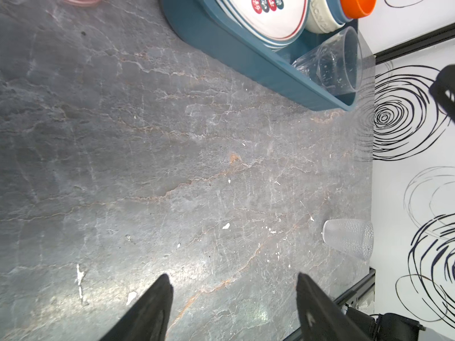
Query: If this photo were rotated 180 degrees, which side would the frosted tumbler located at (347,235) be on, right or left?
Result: left
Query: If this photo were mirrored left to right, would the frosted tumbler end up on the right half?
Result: no
